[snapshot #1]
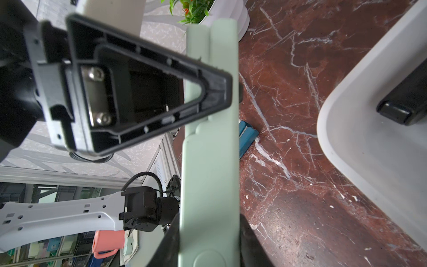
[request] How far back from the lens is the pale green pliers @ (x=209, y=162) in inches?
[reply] I'd say 3.0 in.
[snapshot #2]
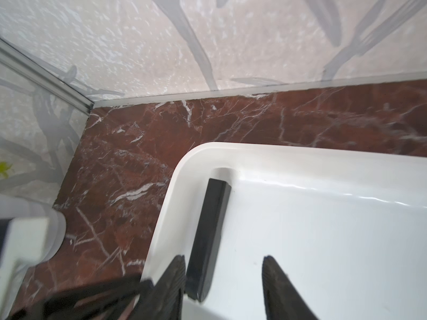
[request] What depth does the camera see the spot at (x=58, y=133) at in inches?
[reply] It's 19.1 in away.
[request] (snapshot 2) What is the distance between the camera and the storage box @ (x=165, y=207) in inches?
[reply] That's 8.9 in.
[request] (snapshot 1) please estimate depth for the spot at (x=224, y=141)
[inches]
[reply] The camera is 3.1 in from the spot at (x=224, y=141).
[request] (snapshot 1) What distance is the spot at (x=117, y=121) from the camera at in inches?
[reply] 3.3 in from the camera.
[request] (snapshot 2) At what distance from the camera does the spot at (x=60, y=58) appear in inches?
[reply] Looks like 15.3 in.
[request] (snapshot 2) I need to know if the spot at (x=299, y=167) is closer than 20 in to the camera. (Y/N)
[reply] Y
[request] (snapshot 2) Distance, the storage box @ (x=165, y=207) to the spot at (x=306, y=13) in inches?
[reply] 11.2 in
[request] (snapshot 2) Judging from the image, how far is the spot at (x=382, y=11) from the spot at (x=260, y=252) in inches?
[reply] Just about 12.0 in.
